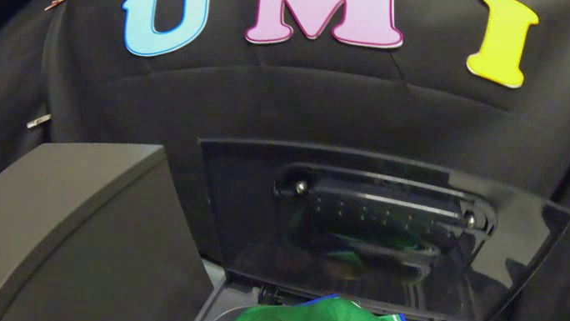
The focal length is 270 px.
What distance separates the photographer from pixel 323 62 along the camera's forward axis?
604 mm

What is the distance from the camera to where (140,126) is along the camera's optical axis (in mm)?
812

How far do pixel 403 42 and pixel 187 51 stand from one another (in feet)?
1.80

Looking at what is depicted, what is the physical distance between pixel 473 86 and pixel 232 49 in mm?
603

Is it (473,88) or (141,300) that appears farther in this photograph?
(473,88)

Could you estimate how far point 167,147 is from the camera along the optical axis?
0.83 meters

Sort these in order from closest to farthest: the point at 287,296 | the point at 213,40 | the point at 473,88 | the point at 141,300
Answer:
the point at 141,300
the point at 287,296
the point at 473,88
the point at 213,40

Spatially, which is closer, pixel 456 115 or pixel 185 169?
pixel 456 115

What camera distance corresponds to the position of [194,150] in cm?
81.2

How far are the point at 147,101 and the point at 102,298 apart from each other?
29.14 inches

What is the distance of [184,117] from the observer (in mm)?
766

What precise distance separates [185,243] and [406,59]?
0.61 metres

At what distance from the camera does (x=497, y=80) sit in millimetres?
475

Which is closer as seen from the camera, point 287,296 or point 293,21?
point 287,296

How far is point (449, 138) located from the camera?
59.1 centimetres

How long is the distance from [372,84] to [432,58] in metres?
0.17

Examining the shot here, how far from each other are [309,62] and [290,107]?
144mm

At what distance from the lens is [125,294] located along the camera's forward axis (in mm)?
206

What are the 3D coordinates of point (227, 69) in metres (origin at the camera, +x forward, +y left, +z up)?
(0.672, 0.156, 0.286)

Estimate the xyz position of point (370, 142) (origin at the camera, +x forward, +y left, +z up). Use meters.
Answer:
(0.665, -0.214, 0.060)

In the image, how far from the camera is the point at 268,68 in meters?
0.65

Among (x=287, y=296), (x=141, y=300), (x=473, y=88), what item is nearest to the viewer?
(x=141, y=300)

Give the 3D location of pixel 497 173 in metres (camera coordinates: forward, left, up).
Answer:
(0.577, -0.580, -0.001)
